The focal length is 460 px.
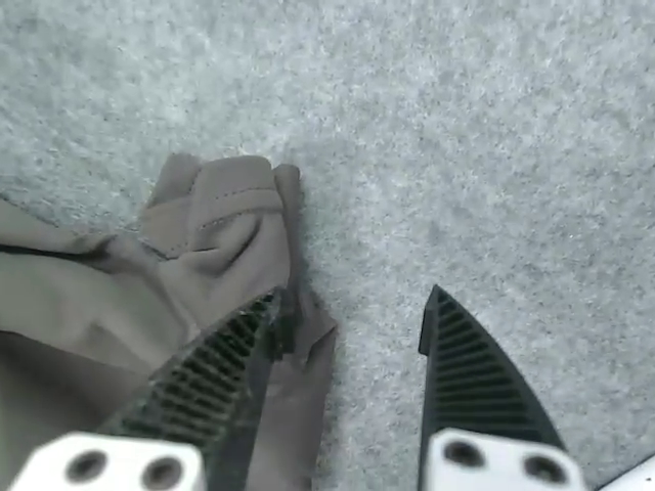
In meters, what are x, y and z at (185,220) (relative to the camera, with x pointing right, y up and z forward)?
(-0.048, 0.007, 0.165)

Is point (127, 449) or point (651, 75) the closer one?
point (127, 449)

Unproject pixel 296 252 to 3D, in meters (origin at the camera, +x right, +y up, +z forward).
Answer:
(-0.009, -0.005, 0.175)

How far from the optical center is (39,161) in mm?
169

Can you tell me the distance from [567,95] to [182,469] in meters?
0.164

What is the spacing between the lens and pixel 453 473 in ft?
0.235

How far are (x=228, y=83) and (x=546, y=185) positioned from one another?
120 mm

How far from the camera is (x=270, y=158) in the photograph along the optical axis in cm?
16.8

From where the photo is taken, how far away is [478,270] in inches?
7.08

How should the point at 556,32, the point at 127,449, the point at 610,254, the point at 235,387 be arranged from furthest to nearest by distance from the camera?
the point at 610,254
the point at 556,32
the point at 235,387
the point at 127,449

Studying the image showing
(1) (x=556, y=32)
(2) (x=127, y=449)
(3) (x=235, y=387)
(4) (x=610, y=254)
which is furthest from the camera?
(4) (x=610, y=254)

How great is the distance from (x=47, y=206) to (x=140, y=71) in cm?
6.2

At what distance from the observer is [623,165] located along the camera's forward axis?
0.169 metres

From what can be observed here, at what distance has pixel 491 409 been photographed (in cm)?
8.7

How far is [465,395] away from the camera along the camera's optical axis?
91 mm

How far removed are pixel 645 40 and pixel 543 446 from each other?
0.149 metres

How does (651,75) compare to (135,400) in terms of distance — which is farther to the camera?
(651,75)

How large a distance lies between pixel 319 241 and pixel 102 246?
0.079 metres

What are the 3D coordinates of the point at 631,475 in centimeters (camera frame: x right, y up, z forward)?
(13.4, -10.2, 19.9)

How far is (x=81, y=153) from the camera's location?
6.61 inches

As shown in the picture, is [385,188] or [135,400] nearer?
[135,400]

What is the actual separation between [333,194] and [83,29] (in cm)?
10.1

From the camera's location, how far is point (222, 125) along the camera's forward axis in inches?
6.48
